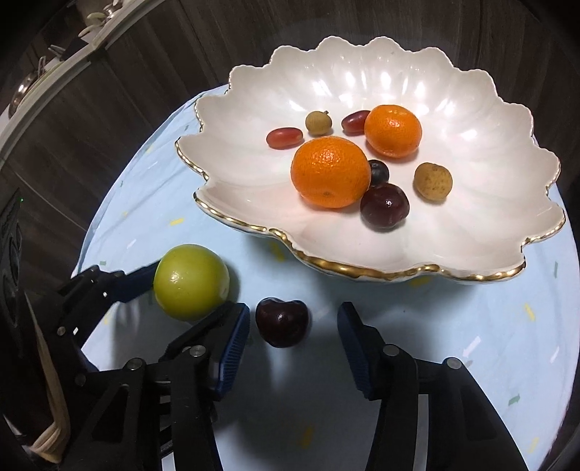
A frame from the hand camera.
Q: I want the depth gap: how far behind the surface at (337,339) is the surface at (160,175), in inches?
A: 3.9 in
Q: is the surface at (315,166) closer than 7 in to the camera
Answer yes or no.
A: yes
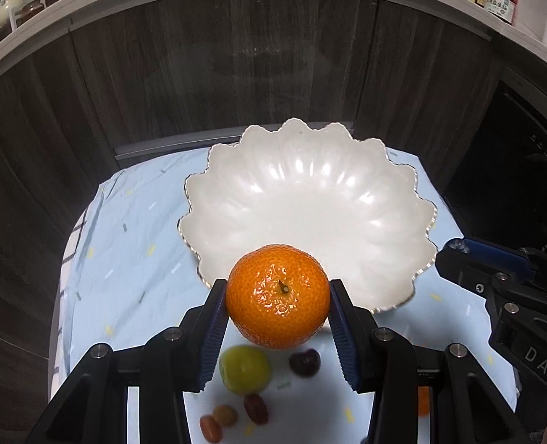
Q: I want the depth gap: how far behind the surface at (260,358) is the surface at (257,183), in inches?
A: 6.0 in
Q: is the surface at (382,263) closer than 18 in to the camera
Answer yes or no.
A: yes
